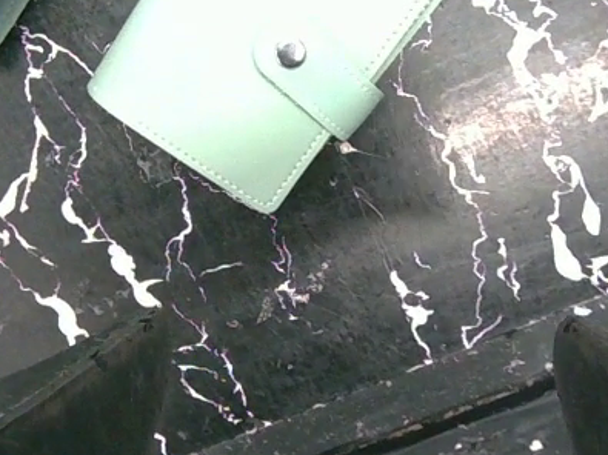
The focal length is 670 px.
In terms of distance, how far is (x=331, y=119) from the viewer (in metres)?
0.225

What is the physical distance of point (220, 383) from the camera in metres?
0.280

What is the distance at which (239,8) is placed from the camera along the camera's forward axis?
21.6 cm

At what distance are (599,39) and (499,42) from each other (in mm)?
37

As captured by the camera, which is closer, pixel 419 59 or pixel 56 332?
pixel 419 59

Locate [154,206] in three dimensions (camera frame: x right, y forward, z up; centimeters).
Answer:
(-5.5, 25.8, 0.8)

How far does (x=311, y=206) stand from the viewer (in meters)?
0.255

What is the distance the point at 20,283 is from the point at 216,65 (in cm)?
12.0

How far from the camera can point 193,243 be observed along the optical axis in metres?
0.262

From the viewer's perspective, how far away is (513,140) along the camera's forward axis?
0.244 m

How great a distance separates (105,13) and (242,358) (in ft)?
0.459

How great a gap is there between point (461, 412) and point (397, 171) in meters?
0.114

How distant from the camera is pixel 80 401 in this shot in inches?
4.26

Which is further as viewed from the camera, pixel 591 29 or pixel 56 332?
pixel 56 332

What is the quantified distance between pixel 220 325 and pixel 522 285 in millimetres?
123

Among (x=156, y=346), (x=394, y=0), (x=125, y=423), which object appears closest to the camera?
(x=125, y=423)

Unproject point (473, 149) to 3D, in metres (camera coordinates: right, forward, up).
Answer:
(0.064, 0.246, 0.029)

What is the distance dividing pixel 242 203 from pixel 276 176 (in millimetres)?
28

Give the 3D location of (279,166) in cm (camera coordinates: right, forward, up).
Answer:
(-0.8, 23.2, 2.1)

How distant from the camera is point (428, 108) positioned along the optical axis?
24.2 cm

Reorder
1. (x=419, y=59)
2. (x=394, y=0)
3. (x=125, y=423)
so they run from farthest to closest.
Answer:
(x=419, y=59), (x=394, y=0), (x=125, y=423)

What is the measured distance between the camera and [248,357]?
276mm

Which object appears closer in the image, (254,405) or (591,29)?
(591,29)
